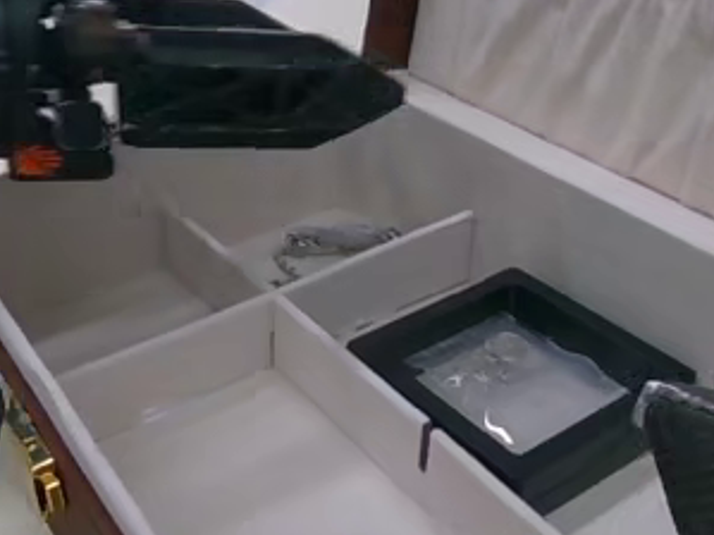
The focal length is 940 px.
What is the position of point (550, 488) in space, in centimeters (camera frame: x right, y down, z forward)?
(4.7, 5.4, 23.0)

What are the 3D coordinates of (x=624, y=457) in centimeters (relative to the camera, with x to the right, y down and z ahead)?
(6.9, 5.0, 24.7)

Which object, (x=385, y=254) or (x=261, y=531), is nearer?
(x=261, y=531)

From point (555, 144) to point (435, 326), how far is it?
7.5 centimetres

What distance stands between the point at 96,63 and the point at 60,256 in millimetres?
96

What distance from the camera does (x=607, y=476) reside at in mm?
245

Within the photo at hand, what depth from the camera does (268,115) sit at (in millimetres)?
260

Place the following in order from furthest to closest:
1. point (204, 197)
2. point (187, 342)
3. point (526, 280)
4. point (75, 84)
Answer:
point (204, 197) > point (526, 280) > point (187, 342) > point (75, 84)

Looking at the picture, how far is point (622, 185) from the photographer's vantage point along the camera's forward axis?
0.923 feet

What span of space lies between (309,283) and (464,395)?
57 mm

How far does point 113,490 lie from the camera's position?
6.82 inches

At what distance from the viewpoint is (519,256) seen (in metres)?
0.298

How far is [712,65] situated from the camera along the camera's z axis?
262 mm

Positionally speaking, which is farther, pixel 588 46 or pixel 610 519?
pixel 588 46

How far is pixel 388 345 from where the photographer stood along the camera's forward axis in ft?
0.881

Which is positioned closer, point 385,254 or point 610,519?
point 610,519

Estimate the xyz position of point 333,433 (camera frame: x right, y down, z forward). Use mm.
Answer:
(-7, 47, 261)

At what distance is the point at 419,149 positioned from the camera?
1.067 ft

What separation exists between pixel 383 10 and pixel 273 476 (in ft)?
0.605

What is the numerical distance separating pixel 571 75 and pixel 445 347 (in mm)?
94

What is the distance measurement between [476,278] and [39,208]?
144 mm

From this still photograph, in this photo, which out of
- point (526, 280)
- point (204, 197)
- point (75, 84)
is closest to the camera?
point (75, 84)

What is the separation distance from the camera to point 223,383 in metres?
0.274
